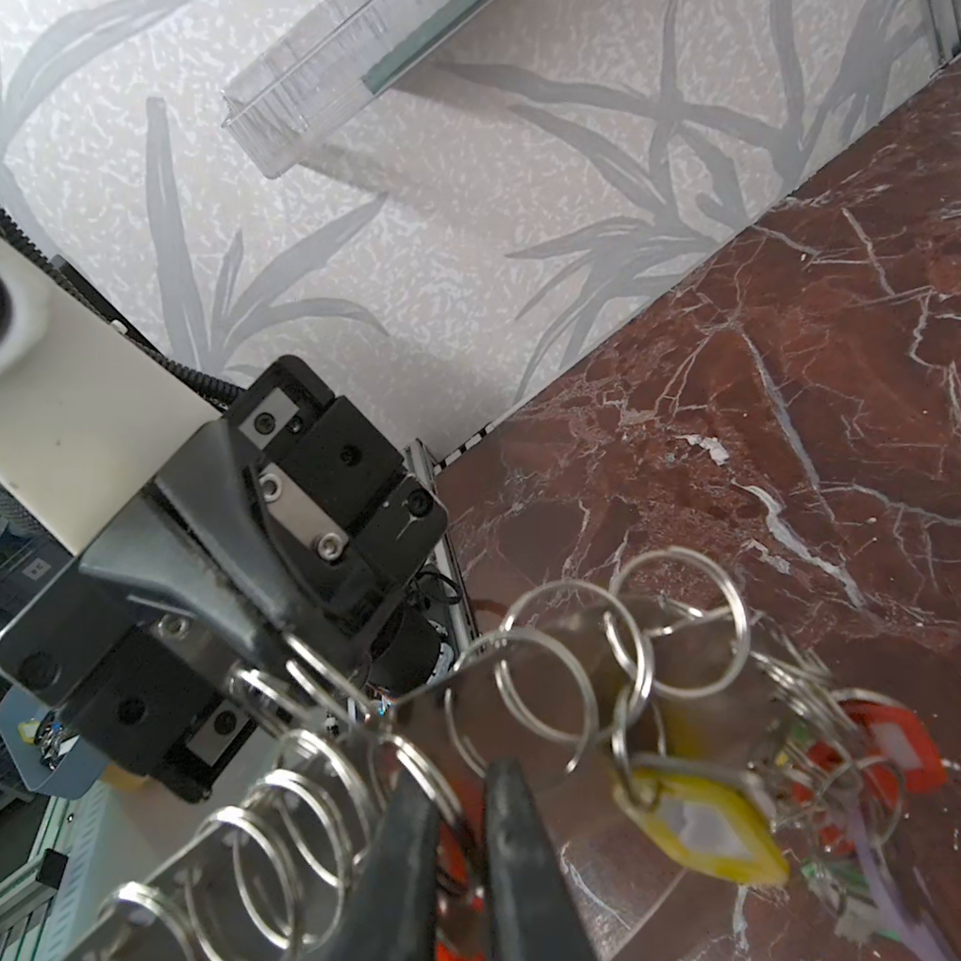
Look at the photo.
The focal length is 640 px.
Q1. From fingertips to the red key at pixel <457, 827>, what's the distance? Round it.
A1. Looks like 1 centimeter.

